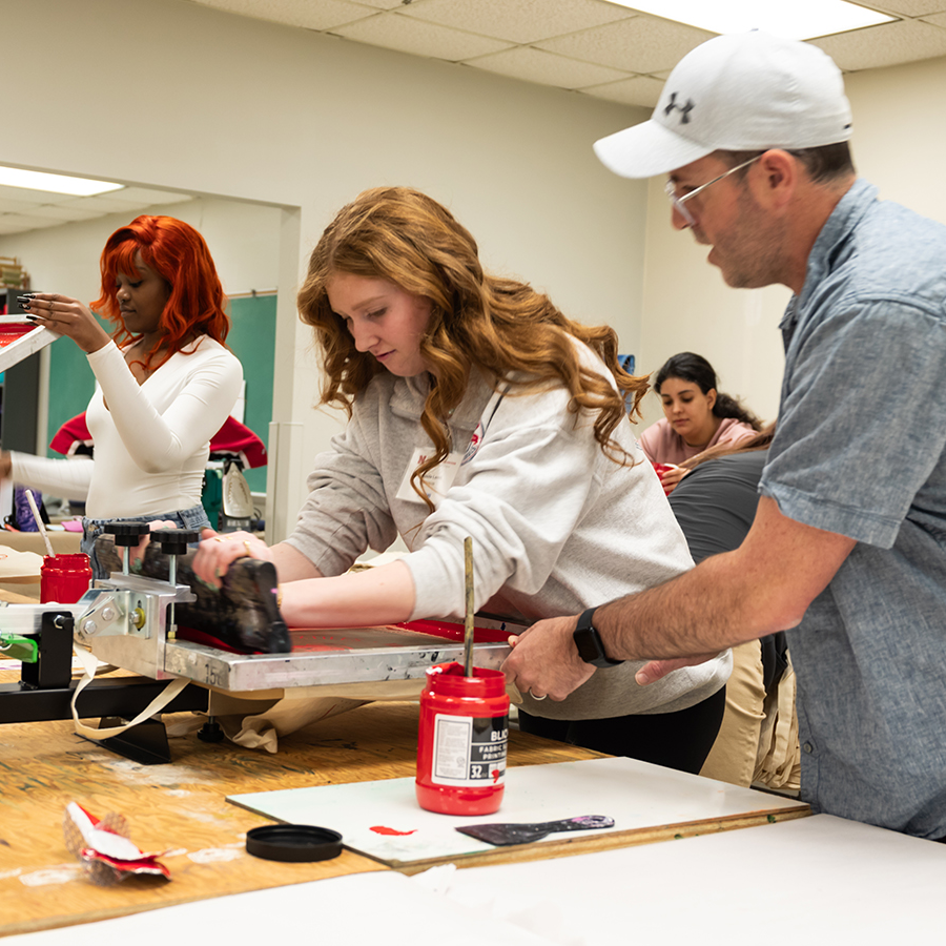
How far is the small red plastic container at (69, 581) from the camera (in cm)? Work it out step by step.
Edges: (40, 575), (92, 575)
Real size: about 7.9 cm
Size in pixels = 92 - 40 = 52 px
Focal length: about 1280 px
Distance from the camera = focal length * real size / size in pixels = 1280 * 7.9 / 52 = 194.5 cm
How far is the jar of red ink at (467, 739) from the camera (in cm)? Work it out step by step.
Edges: (459, 663), (449, 814)
Real size: about 13.9 cm
Size in pixels = sqrt((459 - 449)^2 + (814 - 663)^2) = 151 px
Distance from the camera = focal length * real size / size in pixels = 1280 * 13.9 / 151 = 117.8 cm
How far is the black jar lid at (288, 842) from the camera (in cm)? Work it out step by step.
Edges: (245, 842), (342, 842)
Real size: about 7.8 cm
Size in pixels = 342 - 245 = 97 px
Distance from the camera = focal length * real size / size in pixels = 1280 * 7.8 / 97 = 102.9 cm
